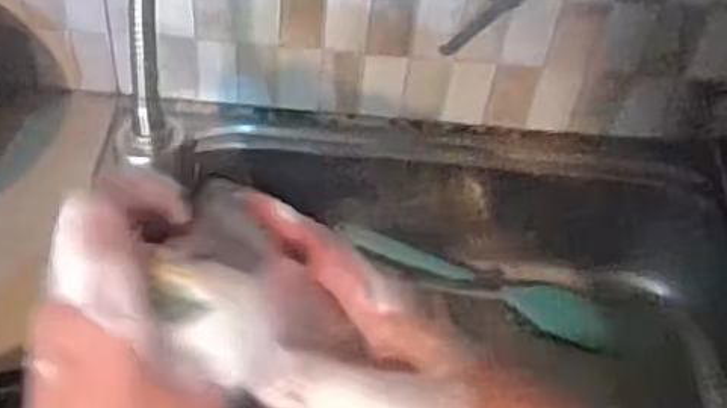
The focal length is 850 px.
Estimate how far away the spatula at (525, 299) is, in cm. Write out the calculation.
Edge pixels: (340, 233), (613, 330)
Actual size ≈ 27.9 cm
Size in the image = √((613 − 340)² + (330 − 233)²) = 290 px
Distance = focal length × actual size / size in the image = 850 × 27.9 / 290 = 81.8 cm
